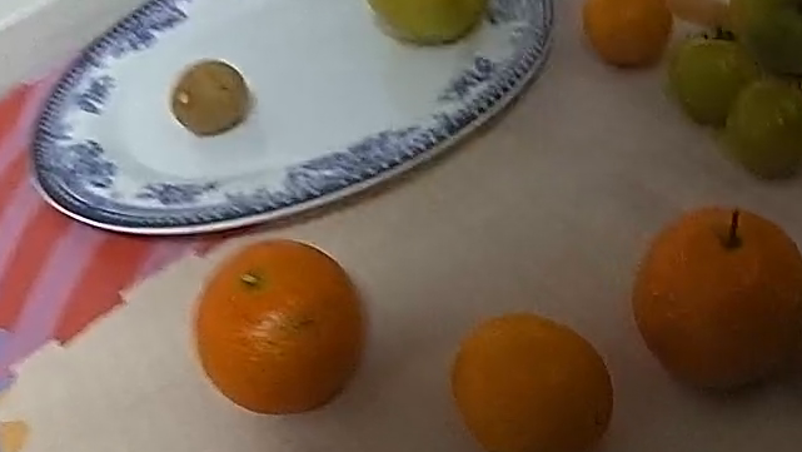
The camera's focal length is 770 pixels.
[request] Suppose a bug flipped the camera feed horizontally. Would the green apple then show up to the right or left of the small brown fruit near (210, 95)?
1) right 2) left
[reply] 2) left
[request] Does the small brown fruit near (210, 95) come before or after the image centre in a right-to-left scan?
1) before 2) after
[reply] 2) after
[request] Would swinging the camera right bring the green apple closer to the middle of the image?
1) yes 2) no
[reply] 1) yes
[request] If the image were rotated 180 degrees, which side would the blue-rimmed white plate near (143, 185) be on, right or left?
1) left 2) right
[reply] 2) right
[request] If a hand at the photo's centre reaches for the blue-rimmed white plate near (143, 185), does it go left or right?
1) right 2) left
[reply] 2) left
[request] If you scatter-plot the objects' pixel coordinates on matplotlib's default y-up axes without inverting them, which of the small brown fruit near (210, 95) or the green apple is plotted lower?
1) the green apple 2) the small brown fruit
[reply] 1) the green apple
